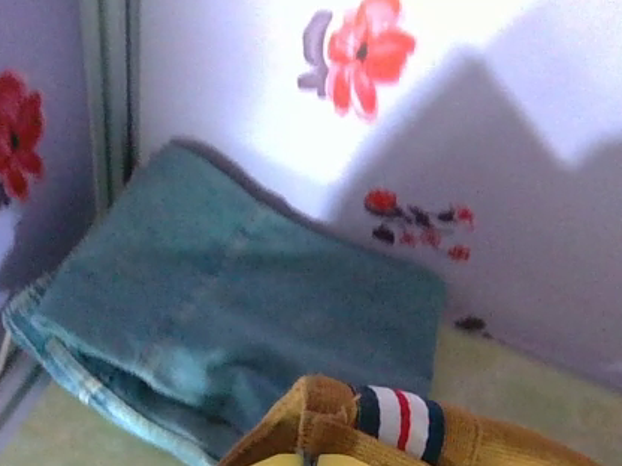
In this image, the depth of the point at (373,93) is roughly 48.8 centimeters.
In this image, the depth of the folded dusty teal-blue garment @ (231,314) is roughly 49.6 centimeters.
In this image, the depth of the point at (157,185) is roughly 53.9 centimeters.
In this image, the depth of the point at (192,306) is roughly 49.0 centimeters.
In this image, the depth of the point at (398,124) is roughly 49.9 centimeters.
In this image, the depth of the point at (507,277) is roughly 56.9 centimeters.
